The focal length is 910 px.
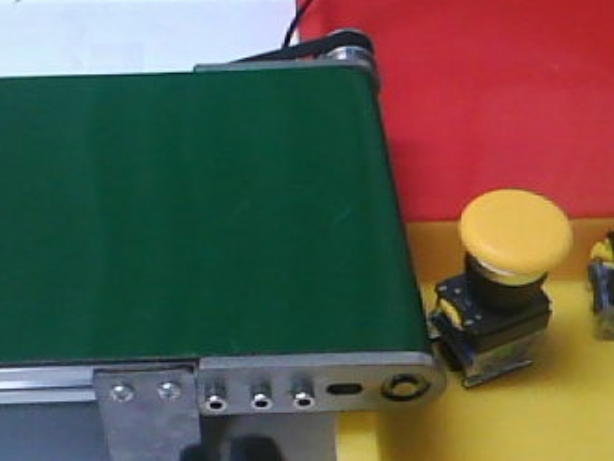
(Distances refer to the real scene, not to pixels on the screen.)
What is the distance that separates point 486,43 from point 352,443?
28.5cm

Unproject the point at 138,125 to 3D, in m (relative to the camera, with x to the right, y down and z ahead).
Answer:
(-0.067, -0.042, 0.364)

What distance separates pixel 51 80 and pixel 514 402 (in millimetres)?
229

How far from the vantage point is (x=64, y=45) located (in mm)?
517

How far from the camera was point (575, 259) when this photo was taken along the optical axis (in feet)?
1.325

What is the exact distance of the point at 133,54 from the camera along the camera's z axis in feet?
1.681

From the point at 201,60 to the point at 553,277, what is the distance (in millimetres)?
226

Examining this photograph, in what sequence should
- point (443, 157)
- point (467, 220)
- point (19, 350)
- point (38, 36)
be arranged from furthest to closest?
point (38, 36)
point (443, 157)
point (467, 220)
point (19, 350)

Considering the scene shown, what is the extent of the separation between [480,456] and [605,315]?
0.258 feet

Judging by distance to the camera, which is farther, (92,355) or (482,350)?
(482,350)

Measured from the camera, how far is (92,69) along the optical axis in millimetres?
502

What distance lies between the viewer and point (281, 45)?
47.3 cm

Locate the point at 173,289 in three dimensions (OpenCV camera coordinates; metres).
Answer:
(-0.045, 0.020, 0.309)

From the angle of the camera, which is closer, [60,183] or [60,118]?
[60,183]

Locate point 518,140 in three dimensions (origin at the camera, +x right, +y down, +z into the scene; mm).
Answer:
(105, -45, 473)

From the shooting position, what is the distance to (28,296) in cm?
30.3

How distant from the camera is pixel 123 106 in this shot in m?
0.371

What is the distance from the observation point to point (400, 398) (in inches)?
12.05

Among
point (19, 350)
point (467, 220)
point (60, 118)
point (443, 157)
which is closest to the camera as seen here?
point (19, 350)

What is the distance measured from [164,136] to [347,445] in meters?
0.139

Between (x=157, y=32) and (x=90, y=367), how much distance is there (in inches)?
11.35

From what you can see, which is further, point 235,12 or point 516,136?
point 235,12

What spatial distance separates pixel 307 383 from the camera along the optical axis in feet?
0.970
